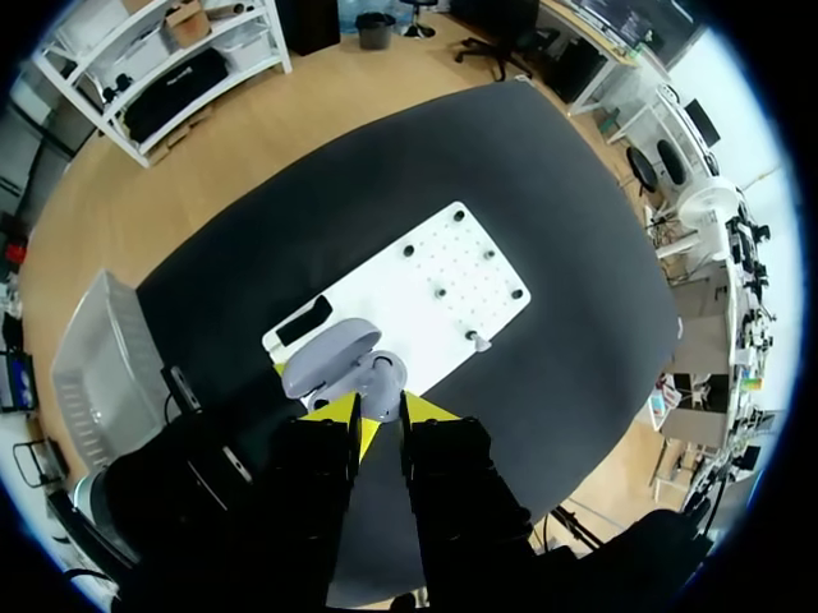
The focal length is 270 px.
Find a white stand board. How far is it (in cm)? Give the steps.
Position in the image: (393, 290)
Edge pixels: (359, 267), (439, 380)
Apparent size = sqrt((439 - 359)**2 + (380 - 267)**2) = 138 px
Real size ~ 15.7 cm
Depth = focal length * real size / apparent size = 270 * 15.7 / 138 = 30.7 cm
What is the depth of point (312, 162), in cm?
32.8
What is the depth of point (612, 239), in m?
0.348
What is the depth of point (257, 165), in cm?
110.8
